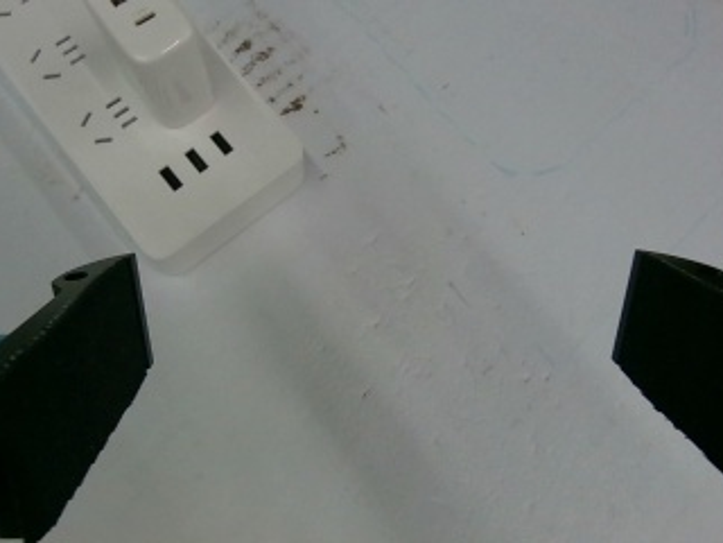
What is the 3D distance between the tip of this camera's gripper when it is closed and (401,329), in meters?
0.131

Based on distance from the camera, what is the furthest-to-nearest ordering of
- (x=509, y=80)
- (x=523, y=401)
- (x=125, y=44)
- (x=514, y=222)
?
(x=509, y=80) → (x=514, y=222) → (x=523, y=401) → (x=125, y=44)

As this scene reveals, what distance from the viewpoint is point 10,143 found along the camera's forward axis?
0.236 meters

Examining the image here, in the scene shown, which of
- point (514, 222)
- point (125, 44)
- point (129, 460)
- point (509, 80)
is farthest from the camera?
point (509, 80)

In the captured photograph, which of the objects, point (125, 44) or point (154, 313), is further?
point (154, 313)

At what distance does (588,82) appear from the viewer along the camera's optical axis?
11.44 inches

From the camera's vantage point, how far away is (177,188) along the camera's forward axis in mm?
213

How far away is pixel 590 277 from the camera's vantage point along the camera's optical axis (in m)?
0.261

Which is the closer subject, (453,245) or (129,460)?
(129,460)

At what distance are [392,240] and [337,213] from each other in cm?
3.1

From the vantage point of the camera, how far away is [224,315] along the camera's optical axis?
231mm

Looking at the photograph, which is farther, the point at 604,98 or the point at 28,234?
the point at 604,98

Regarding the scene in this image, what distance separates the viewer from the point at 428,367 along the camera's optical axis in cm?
23.8

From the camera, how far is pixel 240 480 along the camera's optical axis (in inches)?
8.43

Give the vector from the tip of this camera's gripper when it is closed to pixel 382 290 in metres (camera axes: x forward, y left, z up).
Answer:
(0.131, -0.008, -0.003)

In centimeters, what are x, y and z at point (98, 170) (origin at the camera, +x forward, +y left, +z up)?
(21.1, 11.7, 4.5)

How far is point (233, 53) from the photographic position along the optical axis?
0.868 ft

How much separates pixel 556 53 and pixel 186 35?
212mm

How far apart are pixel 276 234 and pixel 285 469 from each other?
0.363 feet

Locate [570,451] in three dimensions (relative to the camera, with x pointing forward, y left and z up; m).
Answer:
(0.238, -0.098, -0.085)

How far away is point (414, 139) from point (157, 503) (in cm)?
21.6

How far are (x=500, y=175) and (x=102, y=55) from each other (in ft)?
0.681

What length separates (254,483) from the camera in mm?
215

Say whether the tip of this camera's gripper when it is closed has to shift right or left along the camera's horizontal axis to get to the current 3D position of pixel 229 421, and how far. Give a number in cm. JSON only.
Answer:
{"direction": "left", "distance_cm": 6.2}

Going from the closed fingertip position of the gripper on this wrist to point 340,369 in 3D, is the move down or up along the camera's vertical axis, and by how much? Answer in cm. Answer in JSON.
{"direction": "down", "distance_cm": 4.0}

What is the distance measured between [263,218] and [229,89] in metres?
0.063

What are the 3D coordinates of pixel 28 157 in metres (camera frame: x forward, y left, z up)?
(0.236, 0.168, 0.057)
